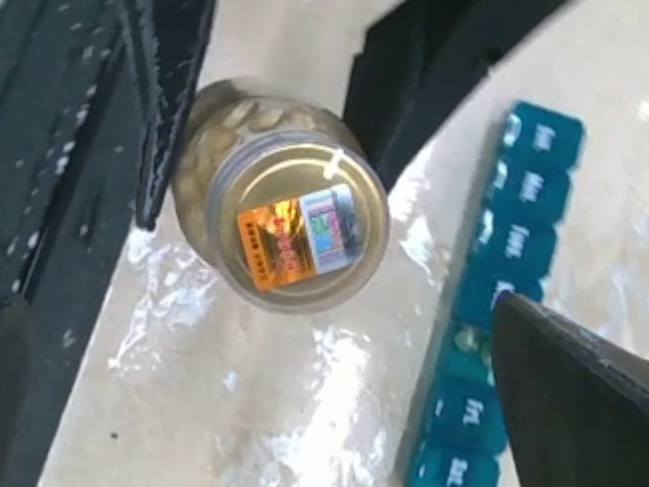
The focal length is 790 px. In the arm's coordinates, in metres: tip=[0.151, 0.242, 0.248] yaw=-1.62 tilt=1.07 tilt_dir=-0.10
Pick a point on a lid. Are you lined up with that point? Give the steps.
Lid: at (298, 206)
Spot straight below the gripper: (252, 319)
Error right in the picture ≈ 0.010 m
Error up in the picture ≈ 0.024 m
Picture right, in the arm's axes = (cos(yaw), sin(yaw)) = (cos(-1.62), sin(-1.62)) = (-0.049, -0.999)
Picture up, in the arm's axes = (-sin(yaw), cos(yaw)) = (0.999, -0.049)
Move = error right * picture right + error up * picture up = 0.010 * (-0.049, -0.999) + 0.024 * (0.999, -0.049) = (0.023, -0.011) m
Target = tip + move = (0.151, 0.242) + (0.023, -0.011) = (0.174, 0.231) m
Length of the move = sqrt(0.023^2 + (-0.011)^2) = 0.025 m
Lined up (within 0.02 m)? 0.025 >= 0.02, so no
